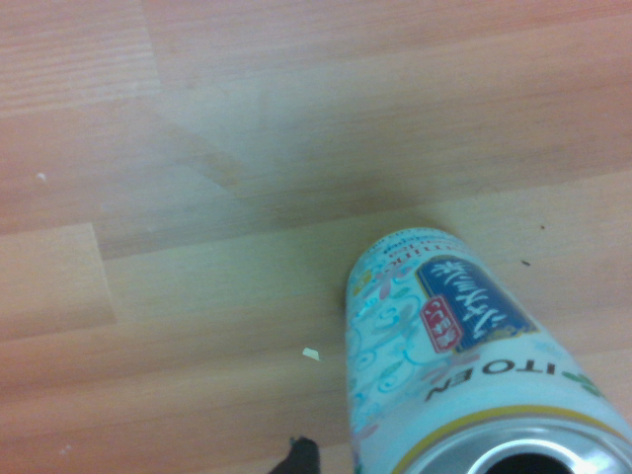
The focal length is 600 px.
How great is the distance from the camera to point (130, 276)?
0.241 meters

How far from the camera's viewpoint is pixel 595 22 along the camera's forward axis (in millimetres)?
220

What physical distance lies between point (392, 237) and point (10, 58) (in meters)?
0.156

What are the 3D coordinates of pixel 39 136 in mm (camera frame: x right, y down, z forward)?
(-105, -36, 228)

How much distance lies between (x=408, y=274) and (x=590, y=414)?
86 millimetres

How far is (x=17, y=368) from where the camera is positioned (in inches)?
9.83

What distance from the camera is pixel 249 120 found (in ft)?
0.746

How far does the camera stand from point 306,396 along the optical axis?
0.253m

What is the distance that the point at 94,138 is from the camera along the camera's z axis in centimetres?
22.9

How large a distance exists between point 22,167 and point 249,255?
0.303 ft

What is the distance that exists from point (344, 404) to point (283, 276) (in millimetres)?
62

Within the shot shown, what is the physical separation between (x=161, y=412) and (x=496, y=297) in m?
0.165

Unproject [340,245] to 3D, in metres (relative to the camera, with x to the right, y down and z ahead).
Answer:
(0.009, 0.006, 0.238)

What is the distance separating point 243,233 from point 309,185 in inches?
1.29

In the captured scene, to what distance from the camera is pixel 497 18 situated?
0.720 feet

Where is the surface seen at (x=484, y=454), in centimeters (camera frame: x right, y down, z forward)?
(2.8, 3.7, 10.0)

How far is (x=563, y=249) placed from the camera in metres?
0.239

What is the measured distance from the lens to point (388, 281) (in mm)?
188
